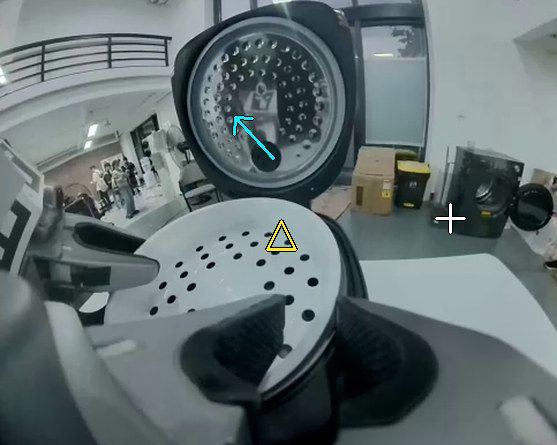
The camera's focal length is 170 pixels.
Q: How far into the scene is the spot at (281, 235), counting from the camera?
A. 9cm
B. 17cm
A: B
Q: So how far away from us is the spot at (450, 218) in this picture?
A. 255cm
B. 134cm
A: B
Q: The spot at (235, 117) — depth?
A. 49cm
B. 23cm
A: B
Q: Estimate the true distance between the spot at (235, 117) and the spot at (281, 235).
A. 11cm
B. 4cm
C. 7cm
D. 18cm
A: D
